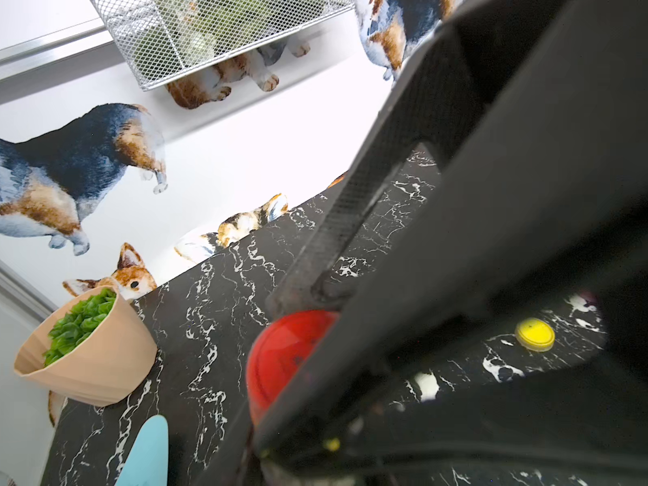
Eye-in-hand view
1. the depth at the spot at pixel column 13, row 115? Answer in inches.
16.5 in
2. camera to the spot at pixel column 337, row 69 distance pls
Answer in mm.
645 mm
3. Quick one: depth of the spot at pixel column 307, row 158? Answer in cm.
69.6 cm
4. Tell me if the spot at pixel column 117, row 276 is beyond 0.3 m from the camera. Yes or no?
yes
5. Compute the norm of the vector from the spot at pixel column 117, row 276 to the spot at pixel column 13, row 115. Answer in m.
0.312 m
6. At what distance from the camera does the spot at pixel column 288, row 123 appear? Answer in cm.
64.1 cm
